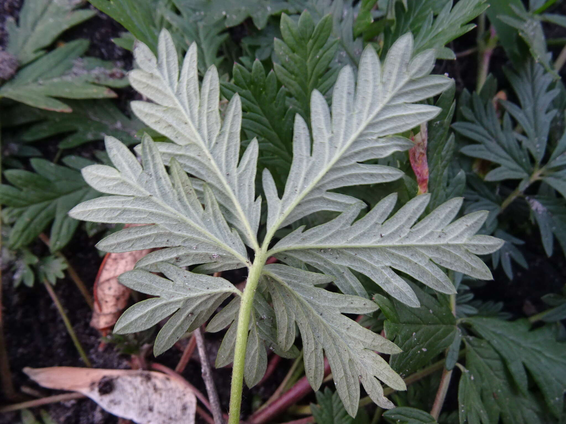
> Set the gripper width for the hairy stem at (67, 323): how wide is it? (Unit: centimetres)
Just about 0.1 centimetres.
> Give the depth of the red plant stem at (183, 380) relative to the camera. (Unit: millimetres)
I'd estimate 82 millimetres.
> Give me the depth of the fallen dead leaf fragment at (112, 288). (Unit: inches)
Close to 3.3 inches.
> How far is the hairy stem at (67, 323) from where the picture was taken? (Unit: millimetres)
89 millimetres.
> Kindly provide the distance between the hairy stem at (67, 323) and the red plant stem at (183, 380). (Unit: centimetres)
Estimated: 2.5 centimetres.
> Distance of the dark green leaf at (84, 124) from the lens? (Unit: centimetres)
It's 8.8 centimetres away.
